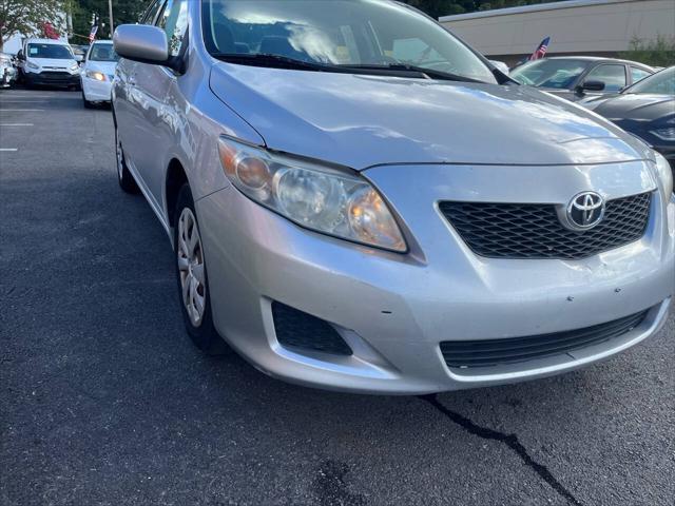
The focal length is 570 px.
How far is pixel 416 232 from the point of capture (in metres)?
1.67

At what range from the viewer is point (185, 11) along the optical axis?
296cm

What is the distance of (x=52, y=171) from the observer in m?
5.96

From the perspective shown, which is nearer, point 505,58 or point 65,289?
point 65,289

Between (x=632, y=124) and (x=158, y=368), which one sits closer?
(x=158, y=368)

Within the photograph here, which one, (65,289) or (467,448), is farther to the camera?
(65,289)

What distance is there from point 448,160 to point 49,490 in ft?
5.18

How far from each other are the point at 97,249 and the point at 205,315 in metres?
1.87

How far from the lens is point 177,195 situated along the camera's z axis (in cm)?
262

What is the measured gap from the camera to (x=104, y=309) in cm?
286

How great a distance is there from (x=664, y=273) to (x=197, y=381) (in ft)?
6.00

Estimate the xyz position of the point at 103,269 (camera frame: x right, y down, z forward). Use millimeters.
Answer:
(-1387, 97, 3359)

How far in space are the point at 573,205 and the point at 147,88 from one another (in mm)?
2410

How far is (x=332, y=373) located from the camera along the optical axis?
1.73 m

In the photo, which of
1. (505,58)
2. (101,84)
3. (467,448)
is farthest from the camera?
(505,58)

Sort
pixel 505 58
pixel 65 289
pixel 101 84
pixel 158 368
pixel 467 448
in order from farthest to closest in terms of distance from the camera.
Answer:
pixel 505 58, pixel 101 84, pixel 65 289, pixel 158 368, pixel 467 448

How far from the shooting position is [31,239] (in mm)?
3805

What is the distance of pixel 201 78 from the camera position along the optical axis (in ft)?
7.66

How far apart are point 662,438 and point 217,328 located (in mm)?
1695

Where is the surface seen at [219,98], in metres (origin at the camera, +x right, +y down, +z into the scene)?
(-0.44, -0.58, 2.13)

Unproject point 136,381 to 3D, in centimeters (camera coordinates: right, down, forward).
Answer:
(-80, 51, 226)

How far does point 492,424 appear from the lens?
2.13 metres

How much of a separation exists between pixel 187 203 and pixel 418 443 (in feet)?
4.29
